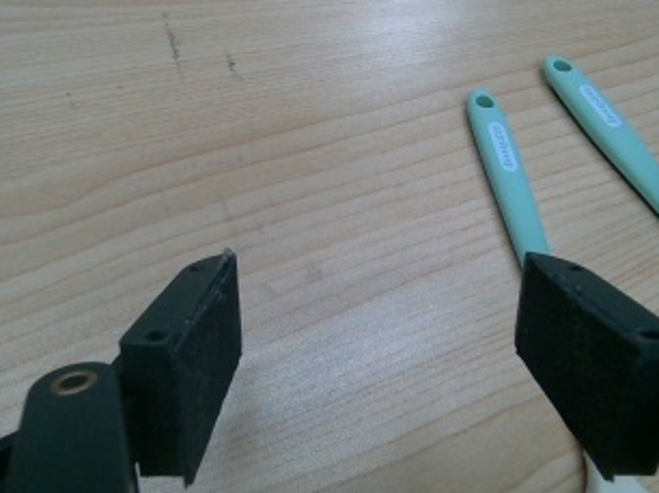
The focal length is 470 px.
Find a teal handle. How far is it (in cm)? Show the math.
Location: (498, 149)
Endpoints: (490, 180), (523, 168)
Apparent span = sqrt((523 - 490)^2 + (180 - 168)^2) = 35 px
Physical span: about 1.3 cm
Distance from the camera = focal length * physical span / apparent span = 470 * 1.3 / 35 = 17.5 cm
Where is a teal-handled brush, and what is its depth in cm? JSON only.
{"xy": [589, 106], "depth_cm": 19.5}
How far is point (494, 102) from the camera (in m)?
0.192
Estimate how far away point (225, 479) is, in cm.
12.5
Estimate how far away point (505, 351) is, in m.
0.149
